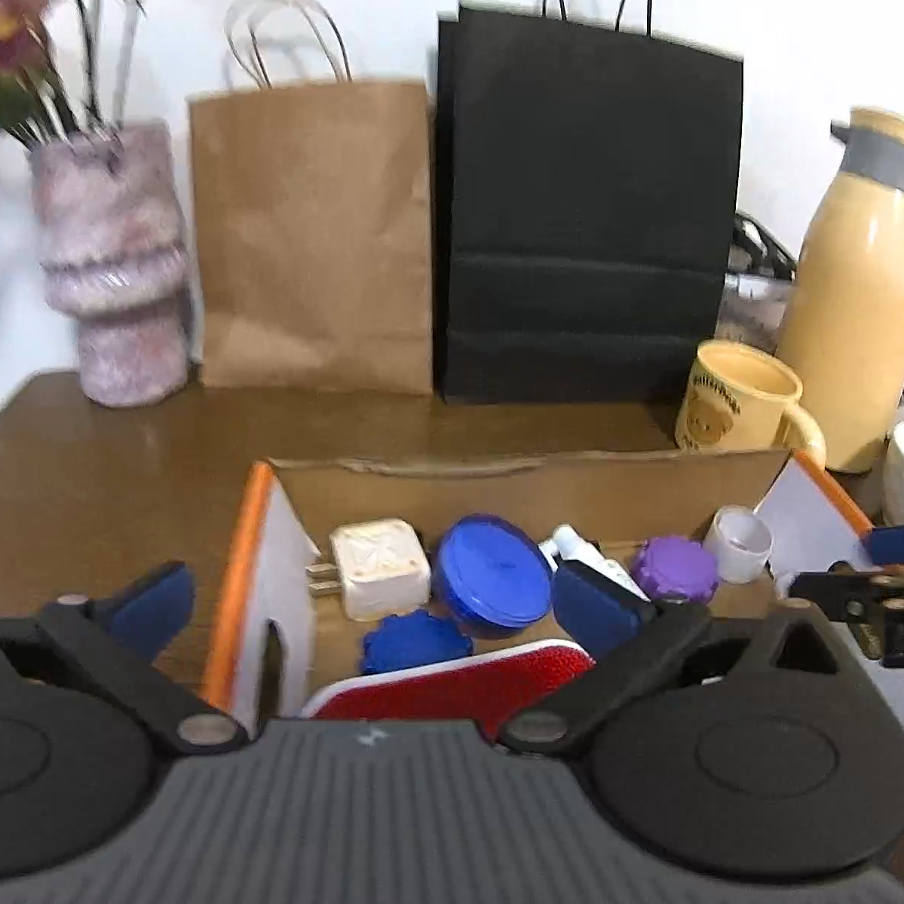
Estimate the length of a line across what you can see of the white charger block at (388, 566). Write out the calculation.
True size: about 4.4 cm
Edge pixels: (338, 577), (427, 559)
Size in the image = sqrt((427 - 338)^2 + (577 - 559)^2) = 91 px
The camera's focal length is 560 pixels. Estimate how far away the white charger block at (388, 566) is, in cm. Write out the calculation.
Distance = focal length * true size / size in the image = 560 * 4.4 / 91 = 27.1 cm
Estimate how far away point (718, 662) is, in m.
0.079
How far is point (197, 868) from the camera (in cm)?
3.7
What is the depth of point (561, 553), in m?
0.294
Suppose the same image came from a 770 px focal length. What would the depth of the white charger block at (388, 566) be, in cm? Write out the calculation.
Distance = focal length * true size / size in the image = 770 * 4.4 / 91 = 37.2 cm
